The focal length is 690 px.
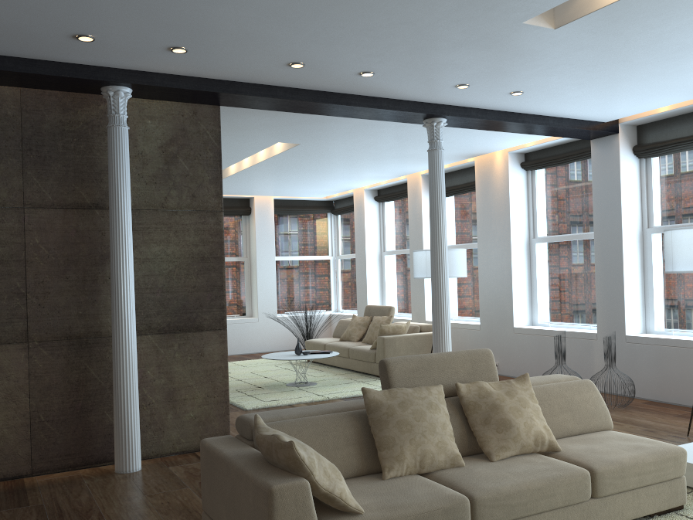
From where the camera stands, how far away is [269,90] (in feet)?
18.4

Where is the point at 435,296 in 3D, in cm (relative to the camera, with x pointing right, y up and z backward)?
(85, -35, -654)

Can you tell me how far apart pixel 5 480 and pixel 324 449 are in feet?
9.60

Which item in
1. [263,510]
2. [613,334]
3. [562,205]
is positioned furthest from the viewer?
[562,205]

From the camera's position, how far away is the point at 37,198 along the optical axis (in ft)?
16.9

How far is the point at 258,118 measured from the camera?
22.2ft

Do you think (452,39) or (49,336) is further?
(49,336)

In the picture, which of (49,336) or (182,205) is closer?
(49,336)

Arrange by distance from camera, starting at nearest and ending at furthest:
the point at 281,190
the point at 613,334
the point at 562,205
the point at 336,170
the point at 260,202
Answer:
the point at 613,334 < the point at 562,205 < the point at 336,170 < the point at 281,190 < the point at 260,202

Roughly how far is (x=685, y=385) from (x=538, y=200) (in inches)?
126

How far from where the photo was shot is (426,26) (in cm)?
441

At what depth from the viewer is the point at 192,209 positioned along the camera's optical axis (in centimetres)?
572

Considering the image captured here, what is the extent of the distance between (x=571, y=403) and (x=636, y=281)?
384 centimetres

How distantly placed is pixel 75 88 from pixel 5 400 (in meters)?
2.37

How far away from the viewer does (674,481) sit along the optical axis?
3.85 metres

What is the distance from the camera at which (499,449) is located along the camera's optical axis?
3707 mm

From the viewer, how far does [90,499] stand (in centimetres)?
449

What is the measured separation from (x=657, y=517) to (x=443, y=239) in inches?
130

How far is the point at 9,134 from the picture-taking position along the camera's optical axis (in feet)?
16.7

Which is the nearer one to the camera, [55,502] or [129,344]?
[55,502]

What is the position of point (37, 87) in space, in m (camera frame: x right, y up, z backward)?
(-2.30, 1.28, -5.13)

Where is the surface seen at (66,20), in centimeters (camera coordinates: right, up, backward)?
(-167, 143, -412)

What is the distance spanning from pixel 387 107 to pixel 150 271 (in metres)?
2.51
